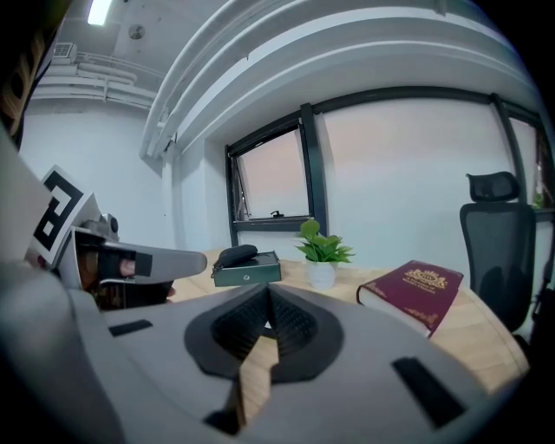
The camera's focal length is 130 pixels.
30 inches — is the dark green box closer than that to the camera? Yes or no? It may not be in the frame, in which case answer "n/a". yes
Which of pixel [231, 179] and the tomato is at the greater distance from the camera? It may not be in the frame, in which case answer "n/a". n/a
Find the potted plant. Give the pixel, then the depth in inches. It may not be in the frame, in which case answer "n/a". [323, 250], 15.1 inches
